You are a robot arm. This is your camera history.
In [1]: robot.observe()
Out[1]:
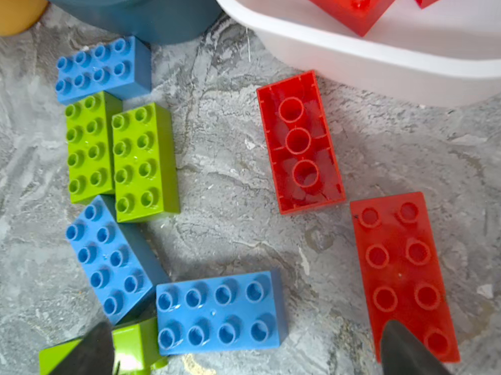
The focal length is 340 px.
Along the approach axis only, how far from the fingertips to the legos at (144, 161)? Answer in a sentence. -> The legos at (144, 161) is 10.8 cm ahead.
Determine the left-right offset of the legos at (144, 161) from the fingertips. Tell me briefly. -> Best guess: 5.6 cm to the left.
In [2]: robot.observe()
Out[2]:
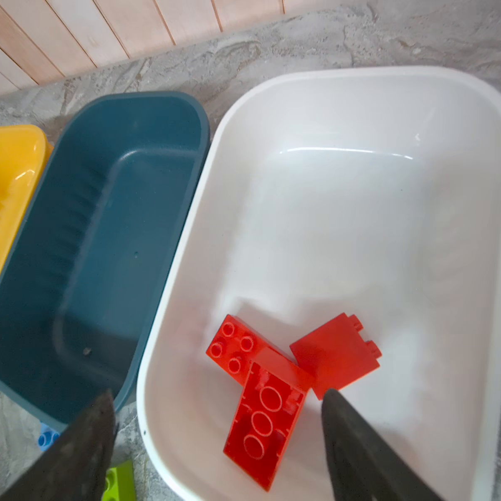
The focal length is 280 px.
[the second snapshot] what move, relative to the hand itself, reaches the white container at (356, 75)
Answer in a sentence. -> That's 8.8 cm to the right, 9.8 cm up and 13.5 cm forward.
